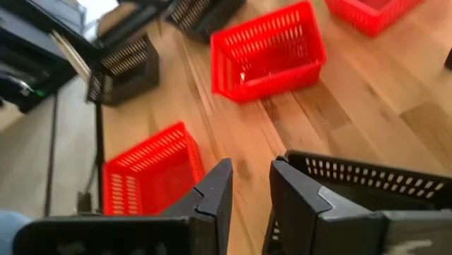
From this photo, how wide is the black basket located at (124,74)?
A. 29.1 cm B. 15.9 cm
B
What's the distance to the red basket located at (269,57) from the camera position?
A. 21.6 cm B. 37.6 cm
B
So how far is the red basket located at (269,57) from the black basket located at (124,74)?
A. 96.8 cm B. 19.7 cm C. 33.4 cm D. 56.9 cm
C
